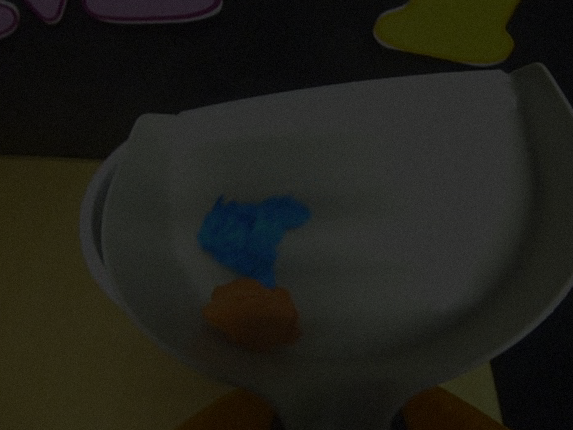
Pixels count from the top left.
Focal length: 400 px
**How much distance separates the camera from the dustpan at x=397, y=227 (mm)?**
150

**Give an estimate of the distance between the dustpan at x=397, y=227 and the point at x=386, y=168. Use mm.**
29

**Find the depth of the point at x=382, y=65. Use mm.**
352

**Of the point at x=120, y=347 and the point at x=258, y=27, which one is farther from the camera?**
point at x=258, y=27

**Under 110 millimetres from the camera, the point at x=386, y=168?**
No

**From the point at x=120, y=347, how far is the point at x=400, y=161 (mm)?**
237

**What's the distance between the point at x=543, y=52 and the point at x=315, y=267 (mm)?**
364

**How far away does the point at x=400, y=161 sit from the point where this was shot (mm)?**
157

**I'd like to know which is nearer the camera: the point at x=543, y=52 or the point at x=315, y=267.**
point at x=315, y=267

